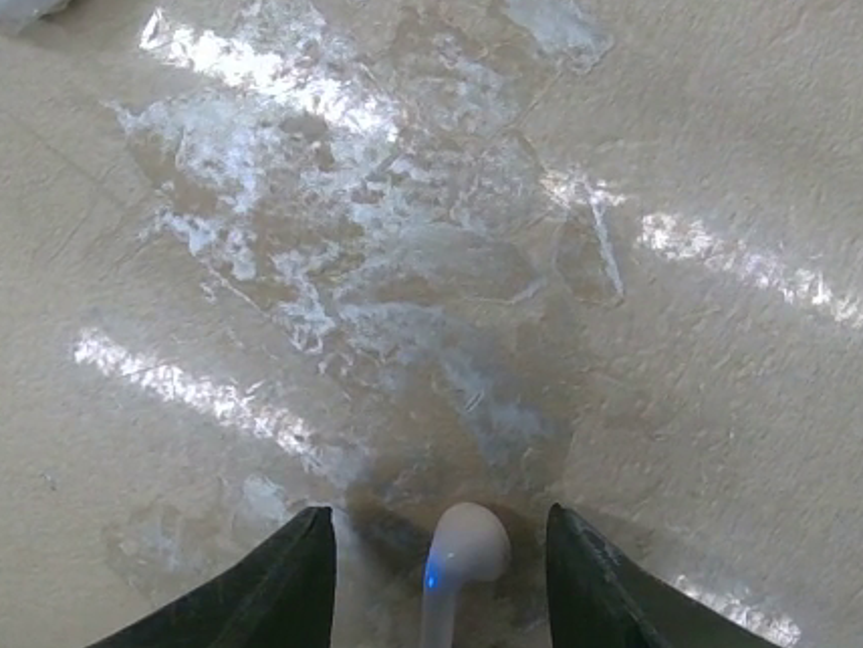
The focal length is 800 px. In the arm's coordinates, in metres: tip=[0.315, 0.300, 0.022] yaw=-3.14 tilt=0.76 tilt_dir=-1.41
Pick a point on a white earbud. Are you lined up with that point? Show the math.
White earbud: at (472, 544)
Spot straight below the gripper: (438, 525)
Gap right in the image: about 0.007 m
Gap up in the image: about -0.003 m
Image right, in the arm's axes = (cos(yaw), sin(yaw)) = (cos(-3.14), sin(-3.14)) = (-1.000, -0.002)
Image up, in the arm's axes = (-sin(yaw), cos(yaw)) = (0.002, -1.000)
Move = gap right * image right + gap up * image up = 0.007 * (-1.000, -0.002) + (-0.003) * (0.002, -1.000) = (-0.007, 0.003) m
Target = tip + move = (0.315, 0.300) + (-0.007, 0.003) = (0.308, 0.303) m
Distance to move = sqrt((-0.007)^2 + 0.003^2) = 0.008 m
Lined up (within 0.02 m)? 0.008 < 0.02, so yes
